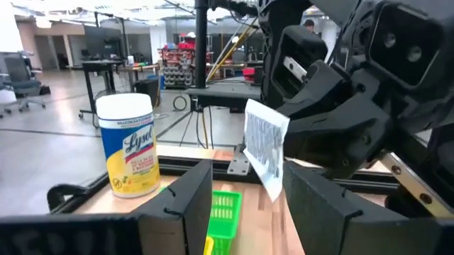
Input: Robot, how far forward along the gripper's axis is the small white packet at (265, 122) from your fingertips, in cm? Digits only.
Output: 1.5
